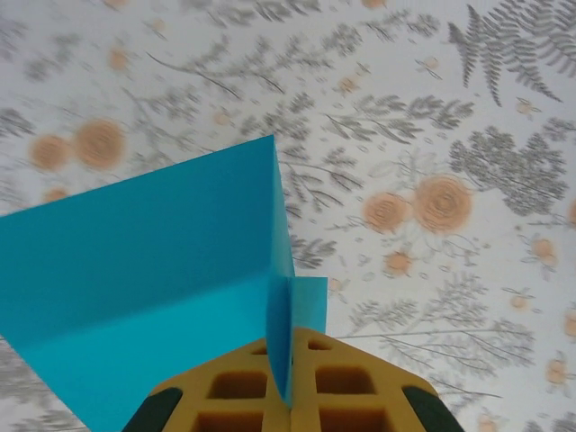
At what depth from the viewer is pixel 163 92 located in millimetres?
270

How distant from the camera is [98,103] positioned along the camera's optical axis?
27.2 cm

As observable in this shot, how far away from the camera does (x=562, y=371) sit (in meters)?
0.25

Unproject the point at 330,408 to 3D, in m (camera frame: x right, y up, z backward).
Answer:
(0.008, -0.032, -0.058)

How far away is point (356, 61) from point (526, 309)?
0.22 meters

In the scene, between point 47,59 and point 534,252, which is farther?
point 47,59

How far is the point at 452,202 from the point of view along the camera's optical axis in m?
0.26

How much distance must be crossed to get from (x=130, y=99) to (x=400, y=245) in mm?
231

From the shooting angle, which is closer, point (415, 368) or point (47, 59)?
point (415, 368)

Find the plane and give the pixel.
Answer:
(153, 288)

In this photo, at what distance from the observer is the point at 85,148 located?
27.2cm

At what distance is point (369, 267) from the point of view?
259 mm

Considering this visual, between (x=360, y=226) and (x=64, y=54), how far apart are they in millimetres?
265

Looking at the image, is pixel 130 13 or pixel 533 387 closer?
pixel 533 387

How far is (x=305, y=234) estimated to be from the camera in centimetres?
26.1

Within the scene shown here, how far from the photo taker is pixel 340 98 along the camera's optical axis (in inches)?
10.35

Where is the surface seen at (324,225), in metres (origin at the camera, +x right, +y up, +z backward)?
(0.030, -0.007, -0.261)

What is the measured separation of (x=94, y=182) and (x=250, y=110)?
132 millimetres
